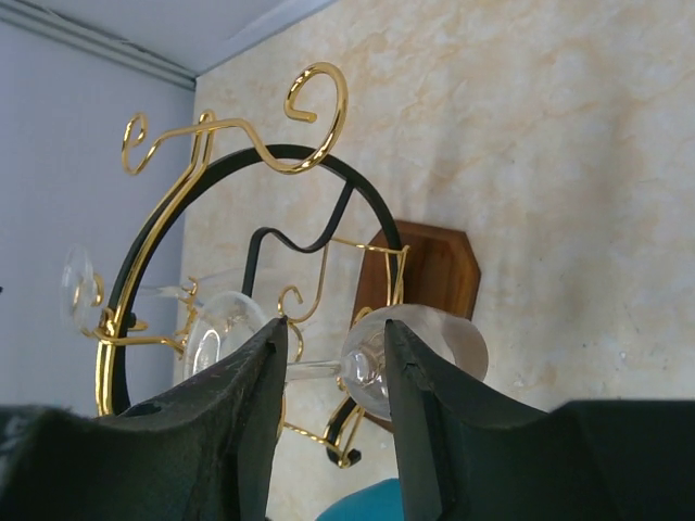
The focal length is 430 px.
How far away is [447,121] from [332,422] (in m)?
0.311

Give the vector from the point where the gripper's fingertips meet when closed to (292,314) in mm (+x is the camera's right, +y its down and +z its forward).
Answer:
(-70, 47, 422)

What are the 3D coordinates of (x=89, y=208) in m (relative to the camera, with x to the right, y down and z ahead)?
(-0.461, -0.099, 0.754)

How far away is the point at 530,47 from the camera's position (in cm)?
37.1

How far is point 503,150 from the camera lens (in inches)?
15.07

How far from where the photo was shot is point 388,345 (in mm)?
135

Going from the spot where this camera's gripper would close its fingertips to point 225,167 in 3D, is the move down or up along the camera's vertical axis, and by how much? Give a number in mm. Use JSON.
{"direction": "up", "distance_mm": 79}

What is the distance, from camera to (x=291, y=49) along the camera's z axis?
611 millimetres

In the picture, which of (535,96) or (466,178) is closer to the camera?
(535,96)

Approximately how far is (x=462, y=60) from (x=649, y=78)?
6.57 inches

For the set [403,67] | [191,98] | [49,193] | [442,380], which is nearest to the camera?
[442,380]

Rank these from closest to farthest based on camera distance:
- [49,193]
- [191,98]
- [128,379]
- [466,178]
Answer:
[466,178]
[49,193]
[128,379]
[191,98]

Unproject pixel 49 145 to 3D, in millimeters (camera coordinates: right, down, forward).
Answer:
(-501, -199, 707)

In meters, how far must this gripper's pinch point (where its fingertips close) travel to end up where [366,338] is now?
0.091

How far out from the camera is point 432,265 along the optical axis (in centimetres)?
40.7

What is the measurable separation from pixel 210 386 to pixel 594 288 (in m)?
0.324

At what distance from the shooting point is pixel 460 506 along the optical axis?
0.212ft

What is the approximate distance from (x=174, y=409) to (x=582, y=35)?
1.337 feet

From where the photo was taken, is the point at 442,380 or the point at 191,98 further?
the point at 191,98

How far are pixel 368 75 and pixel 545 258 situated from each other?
300 mm

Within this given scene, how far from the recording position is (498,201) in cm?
38.2

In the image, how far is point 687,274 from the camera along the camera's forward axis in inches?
11.28

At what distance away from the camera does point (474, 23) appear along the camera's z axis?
0.411 meters

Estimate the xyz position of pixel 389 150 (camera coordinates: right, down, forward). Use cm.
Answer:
(4.7, -12.7, 47.4)

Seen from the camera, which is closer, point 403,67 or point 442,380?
point 442,380

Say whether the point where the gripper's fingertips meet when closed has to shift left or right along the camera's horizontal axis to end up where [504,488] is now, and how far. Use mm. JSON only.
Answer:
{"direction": "right", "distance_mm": 23}

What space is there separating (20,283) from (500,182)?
74.4 cm
